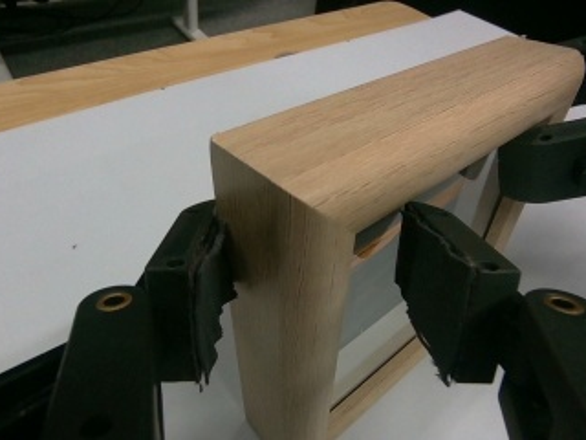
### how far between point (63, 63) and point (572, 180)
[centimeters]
About 169.1 cm

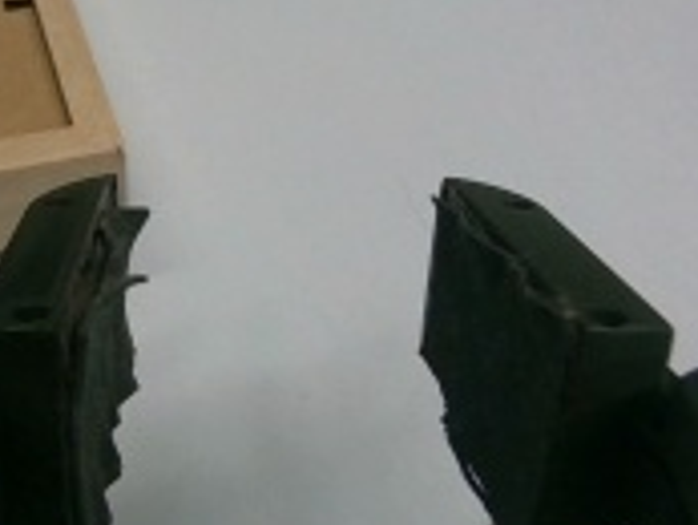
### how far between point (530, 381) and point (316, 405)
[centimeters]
About 10.1 cm

